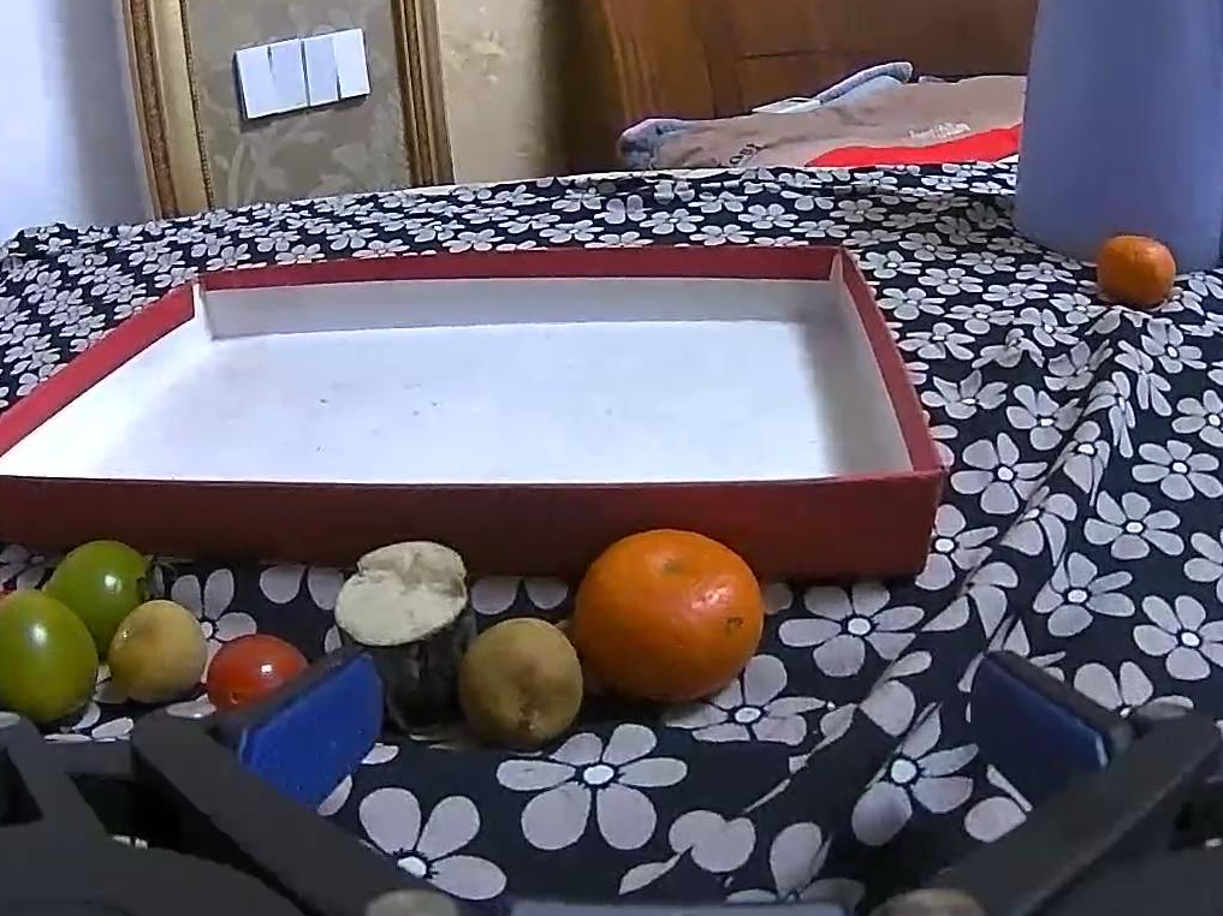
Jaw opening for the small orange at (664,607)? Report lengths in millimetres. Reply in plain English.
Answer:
roughly 44 mm
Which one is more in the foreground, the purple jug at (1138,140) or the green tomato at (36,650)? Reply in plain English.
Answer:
Going with the green tomato.
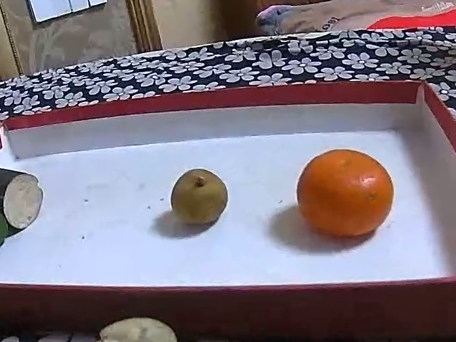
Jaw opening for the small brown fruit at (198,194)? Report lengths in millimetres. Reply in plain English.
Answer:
roughly 28 mm
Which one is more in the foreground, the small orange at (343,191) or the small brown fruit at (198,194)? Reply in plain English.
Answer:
Going with the small orange.
